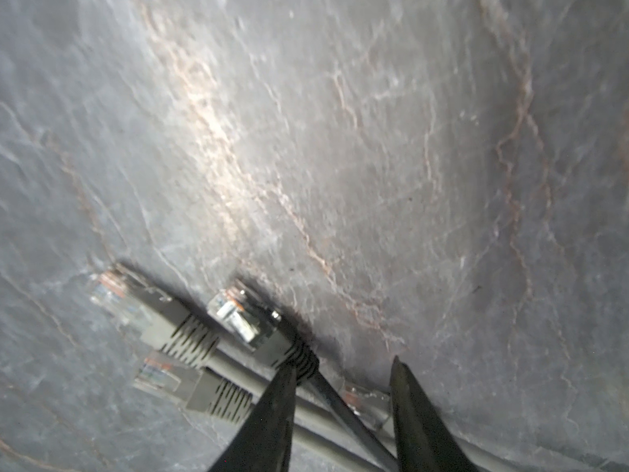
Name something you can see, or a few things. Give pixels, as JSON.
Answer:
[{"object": "dark cable", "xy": [345, 409]}]

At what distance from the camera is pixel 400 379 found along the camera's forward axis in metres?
0.080

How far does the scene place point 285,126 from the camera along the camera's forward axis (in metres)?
0.072

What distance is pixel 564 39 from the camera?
5.5 centimetres

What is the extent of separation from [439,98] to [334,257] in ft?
0.171

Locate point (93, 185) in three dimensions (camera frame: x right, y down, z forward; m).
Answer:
(-0.064, -0.014, 0.087)

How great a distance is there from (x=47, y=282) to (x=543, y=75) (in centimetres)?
16.4

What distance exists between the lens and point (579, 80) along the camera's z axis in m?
0.058

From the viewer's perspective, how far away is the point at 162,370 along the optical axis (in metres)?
0.108

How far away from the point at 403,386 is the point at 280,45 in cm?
9.1

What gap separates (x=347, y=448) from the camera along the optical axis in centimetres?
12.6

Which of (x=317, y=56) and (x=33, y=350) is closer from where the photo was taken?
(x=317, y=56)

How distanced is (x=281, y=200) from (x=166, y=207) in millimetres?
36

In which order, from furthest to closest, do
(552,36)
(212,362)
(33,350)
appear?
1. (33,350)
2. (212,362)
3. (552,36)

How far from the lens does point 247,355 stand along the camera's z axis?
11.3cm

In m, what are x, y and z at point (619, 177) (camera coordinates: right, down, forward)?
(0.086, -0.015, 0.067)

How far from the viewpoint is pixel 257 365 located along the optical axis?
0.378ft

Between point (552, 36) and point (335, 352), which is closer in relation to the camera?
point (552, 36)
